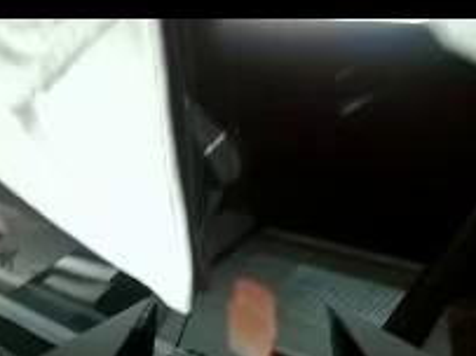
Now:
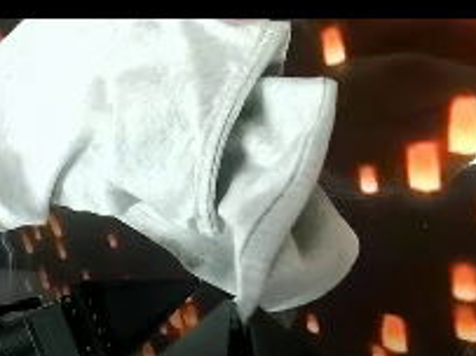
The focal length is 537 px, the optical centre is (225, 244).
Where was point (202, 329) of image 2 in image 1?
on the gripper
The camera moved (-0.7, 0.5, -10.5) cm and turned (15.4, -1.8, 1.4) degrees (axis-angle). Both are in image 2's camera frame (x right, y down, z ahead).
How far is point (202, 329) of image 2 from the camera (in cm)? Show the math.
Same point in image 1: it moves with the camera, so can't triangulate
Depth by eye ≈ 13.9 cm
